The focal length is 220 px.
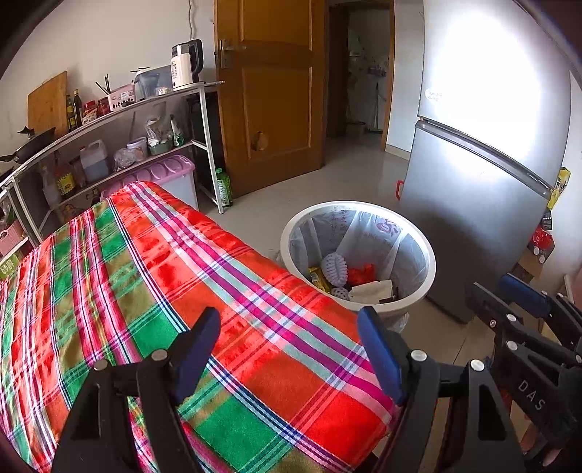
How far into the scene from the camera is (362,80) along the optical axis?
2.472 meters

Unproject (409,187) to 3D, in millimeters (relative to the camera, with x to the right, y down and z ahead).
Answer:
(407, -211, 653)

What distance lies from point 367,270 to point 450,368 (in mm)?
372

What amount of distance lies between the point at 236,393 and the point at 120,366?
95mm

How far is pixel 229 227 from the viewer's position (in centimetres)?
113.6

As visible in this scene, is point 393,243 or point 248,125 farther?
point 248,125

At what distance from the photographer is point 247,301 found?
19.6 centimetres

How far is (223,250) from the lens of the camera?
0.245 meters

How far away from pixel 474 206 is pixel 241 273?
66.0 cm

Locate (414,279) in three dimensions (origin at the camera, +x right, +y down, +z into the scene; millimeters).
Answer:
(210, 49, 329)

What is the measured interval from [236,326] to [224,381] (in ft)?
0.161

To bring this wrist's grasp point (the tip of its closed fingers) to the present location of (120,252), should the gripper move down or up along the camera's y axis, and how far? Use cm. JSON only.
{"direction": "up", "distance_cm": 3.2}

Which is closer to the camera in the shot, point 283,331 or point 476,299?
point 476,299

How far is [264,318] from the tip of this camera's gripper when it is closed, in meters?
0.061

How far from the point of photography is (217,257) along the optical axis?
237 millimetres

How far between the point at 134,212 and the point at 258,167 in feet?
3.641

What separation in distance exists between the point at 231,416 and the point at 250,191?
1.370 meters

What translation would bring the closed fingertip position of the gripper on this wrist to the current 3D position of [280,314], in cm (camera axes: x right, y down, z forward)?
(-0.6, 2.0, 5.5)

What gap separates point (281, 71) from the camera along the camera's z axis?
3.313ft

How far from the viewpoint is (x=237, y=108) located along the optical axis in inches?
40.36

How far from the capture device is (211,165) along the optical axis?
102.6 cm

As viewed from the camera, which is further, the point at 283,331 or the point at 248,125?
the point at 248,125

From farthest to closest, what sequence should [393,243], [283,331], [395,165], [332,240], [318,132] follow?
[395,165], [318,132], [332,240], [393,243], [283,331]

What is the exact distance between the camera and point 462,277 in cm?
59.4

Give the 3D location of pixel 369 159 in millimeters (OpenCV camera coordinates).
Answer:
(803, -897, 1971)

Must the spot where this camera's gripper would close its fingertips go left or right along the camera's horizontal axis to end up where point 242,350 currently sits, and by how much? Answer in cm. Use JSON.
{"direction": "left", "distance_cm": 3.6}

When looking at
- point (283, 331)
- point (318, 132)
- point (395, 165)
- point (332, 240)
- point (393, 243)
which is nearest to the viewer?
point (283, 331)
